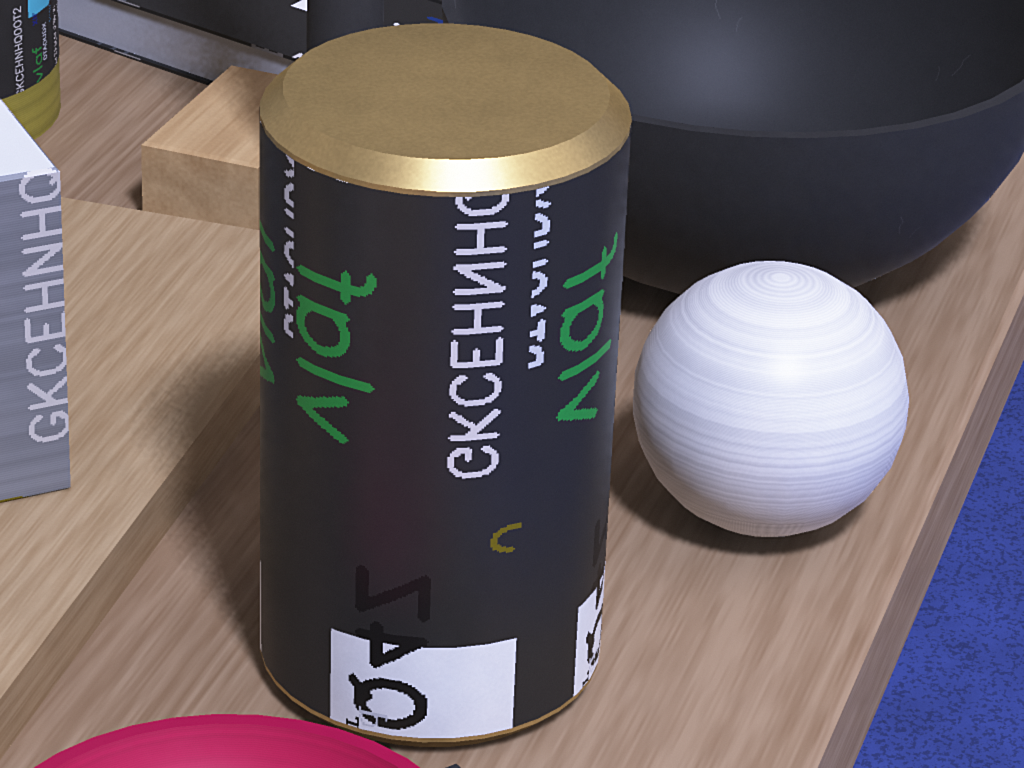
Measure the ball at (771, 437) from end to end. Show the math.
True size: about 5.6 cm
Edge pixels: (771, 261), (771, 536)
Size in the image = 536 - 261 = 275 px
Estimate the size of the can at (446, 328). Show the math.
True size: about 13.4 cm
Edge pixels: (446, 24), (446, 746)
Size in the image = 746 - 24 = 722 px
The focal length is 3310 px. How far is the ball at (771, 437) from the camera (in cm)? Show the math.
Depth = focal length * true size / size in the image = 3310 * 5.6 / 275 = 67.4 cm
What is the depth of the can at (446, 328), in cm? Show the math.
Depth = focal length * true size / size in the image = 3310 * 13.4 / 722 = 61.4 cm
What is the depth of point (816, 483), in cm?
66.1
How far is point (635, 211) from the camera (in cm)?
73.3
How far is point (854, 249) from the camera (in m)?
0.741
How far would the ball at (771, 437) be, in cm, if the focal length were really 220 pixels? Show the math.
Depth = focal length * true size / size in the image = 220 * 5.6 / 275 = 4.5 cm
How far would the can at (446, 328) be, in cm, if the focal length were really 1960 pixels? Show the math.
Depth = focal length * true size / size in the image = 1960 * 13.4 / 722 = 36.4 cm
